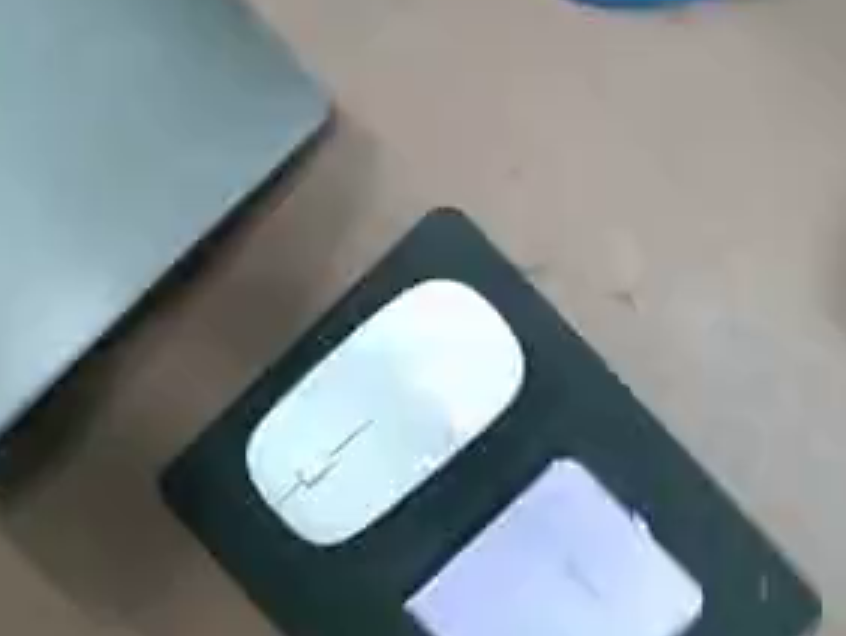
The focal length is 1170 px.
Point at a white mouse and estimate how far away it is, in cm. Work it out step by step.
Position in the image: (430, 370)
Edge pixels: (273, 505), (496, 314)
Apparent size = sqrt((496 - 273)**2 + (505 - 314)**2) = 294 px
Physical size ~ 10.9 cm
Depth = focal length * physical size / apparent size = 1170 * 10.9 / 294 = 43.4 cm
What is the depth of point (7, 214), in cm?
40.1
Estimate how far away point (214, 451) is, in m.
0.457
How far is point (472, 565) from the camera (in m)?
0.441
